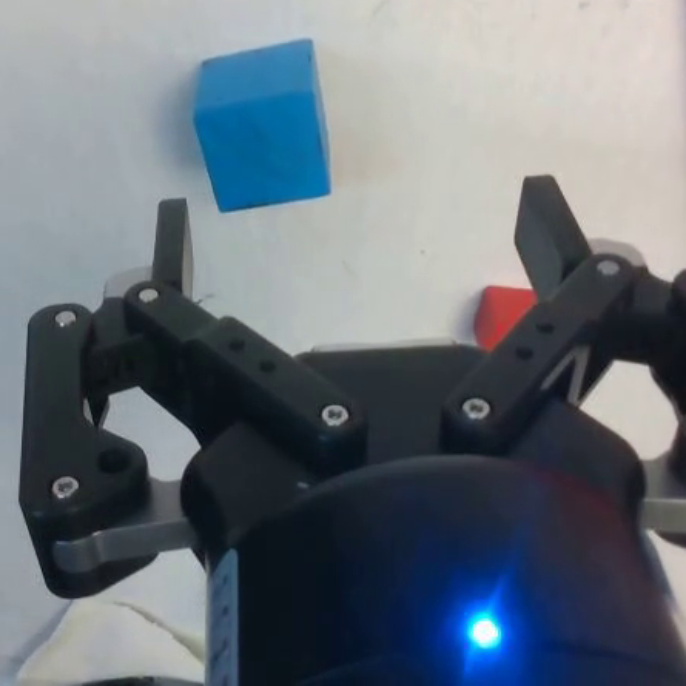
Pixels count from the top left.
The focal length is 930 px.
1. The large blue block less wide than 10 cm?
yes
